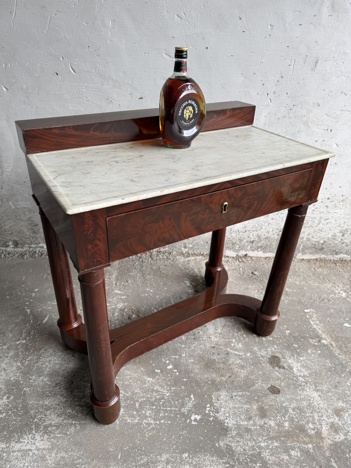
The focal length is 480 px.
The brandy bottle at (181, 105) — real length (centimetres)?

24.1 cm

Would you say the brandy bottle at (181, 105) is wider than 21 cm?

no

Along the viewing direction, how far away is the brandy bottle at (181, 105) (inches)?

45.1 in

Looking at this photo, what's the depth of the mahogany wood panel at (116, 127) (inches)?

47.9 in

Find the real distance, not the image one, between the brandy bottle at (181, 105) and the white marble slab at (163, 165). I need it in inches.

6.3 in

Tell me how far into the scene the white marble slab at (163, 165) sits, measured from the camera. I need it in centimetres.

110.3 cm

